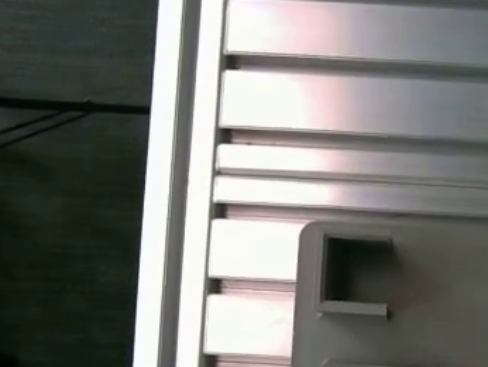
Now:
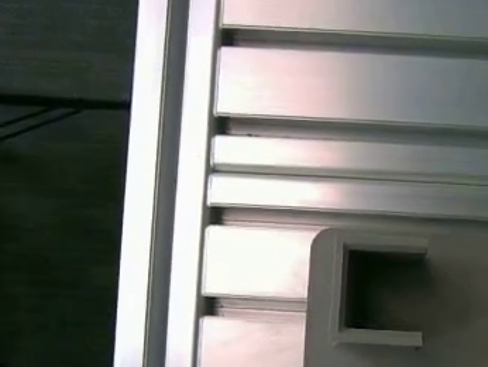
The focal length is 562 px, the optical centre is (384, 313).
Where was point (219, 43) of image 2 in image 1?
[223, 66]
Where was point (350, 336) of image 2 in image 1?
[329, 307]
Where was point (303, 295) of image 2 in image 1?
[294, 276]
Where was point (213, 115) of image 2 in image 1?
[219, 127]
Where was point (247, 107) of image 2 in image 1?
[247, 121]
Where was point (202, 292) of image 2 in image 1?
[209, 275]
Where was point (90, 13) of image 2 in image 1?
[99, 20]
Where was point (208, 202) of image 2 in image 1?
[214, 199]
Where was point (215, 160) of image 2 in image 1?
[219, 164]
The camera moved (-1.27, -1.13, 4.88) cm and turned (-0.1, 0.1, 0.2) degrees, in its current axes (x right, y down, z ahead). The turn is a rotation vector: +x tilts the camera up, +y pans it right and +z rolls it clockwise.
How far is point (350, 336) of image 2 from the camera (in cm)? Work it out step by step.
Same point in image 1: (329, 307)
Lens distortion: small
Corrected for the turn = (329, 307) rotated by (0.1, -0.1, -0.2) degrees = (328, 306)
Shift in y = 306 - 336 = -30 px
Pixels from centre = 306 - 313 = -7 px
Depth = (focal length · move down - pixels from centre · move ahead) / shift = (562 · (-1.13) - (-7) · 4.88) / (-30) = (-635.06 - (-34.16)) / (-30) = -600.9 / (-30) = 20.0 cm
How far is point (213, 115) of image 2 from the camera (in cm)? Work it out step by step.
Same point in image 1: (219, 127)
Lens distortion: small
Corrected for the turn = (219, 127) rotated by (0.1, -0.1, -0.2) degrees = (217, 126)
Shift in y = 126 - 115 = 11 px
Pixels from centre = 126 - 313 = -187 px
Depth = (focal length · move down - pixels from centre · move ahead) / shift = (562 · (-1.13) - (-187) · 4.88) / 11 = (-635.06 - (-912.56)) / 11 = 277.5 / 11 = 25.2 cm
